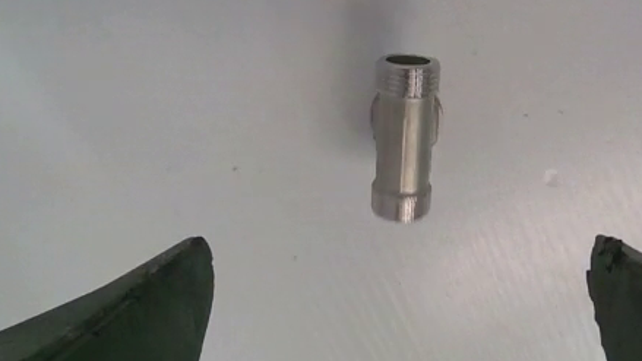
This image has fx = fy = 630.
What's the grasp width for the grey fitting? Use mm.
Something like 21 mm.
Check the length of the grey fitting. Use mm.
Estimated 56 mm.
